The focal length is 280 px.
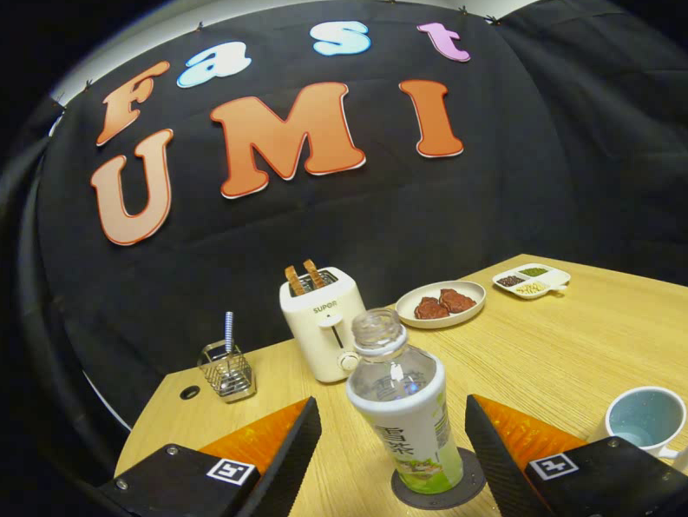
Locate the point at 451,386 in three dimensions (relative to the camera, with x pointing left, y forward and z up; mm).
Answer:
(-139, 322, -194)

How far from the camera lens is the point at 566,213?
891 mm

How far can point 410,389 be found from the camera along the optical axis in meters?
0.125

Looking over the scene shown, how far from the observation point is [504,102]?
79.8 centimetres

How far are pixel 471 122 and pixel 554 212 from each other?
52.2cm

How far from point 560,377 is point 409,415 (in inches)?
11.18

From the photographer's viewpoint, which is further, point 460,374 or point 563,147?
point 563,147

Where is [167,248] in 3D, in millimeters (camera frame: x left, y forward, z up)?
(445, 616, 39)

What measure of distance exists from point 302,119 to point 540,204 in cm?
87.1

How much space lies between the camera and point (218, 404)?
41.6 centimetres

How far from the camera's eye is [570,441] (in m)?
0.059

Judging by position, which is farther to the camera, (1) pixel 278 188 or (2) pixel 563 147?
(2) pixel 563 147

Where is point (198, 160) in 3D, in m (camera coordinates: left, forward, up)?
(0.374, 0.609, 0.286)

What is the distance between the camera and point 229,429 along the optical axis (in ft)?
1.103

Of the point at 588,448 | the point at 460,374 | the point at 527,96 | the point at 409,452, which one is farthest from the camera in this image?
the point at 527,96

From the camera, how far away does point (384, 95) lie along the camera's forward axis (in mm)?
696

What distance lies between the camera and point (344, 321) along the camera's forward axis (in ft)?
1.327

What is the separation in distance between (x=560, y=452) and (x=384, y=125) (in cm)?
82.2

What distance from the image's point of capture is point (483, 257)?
0.809 m

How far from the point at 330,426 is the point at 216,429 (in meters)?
0.203

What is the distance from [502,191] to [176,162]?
38.28 inches

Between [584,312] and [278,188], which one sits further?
[278,188]

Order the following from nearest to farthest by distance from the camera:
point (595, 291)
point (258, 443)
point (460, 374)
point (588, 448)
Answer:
point (588, 448)
point (258, 443)
point (460, 374)
point (595, 291)
